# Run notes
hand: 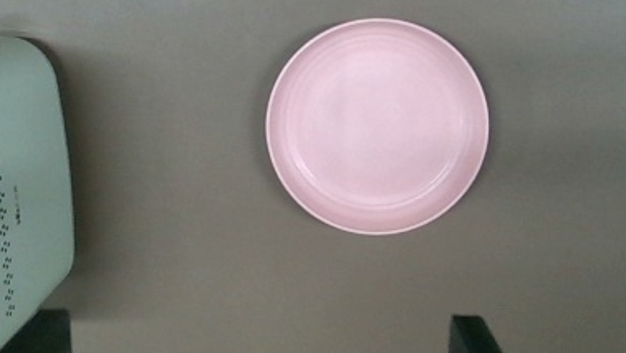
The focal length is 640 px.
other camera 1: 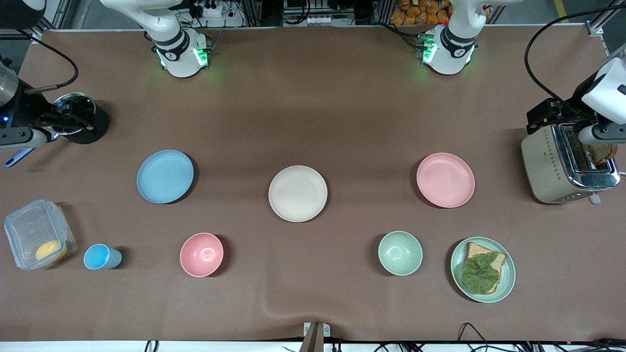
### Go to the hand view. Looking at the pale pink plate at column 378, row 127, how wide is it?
0.204 meters.

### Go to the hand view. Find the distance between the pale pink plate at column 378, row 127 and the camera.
0.598 meters.

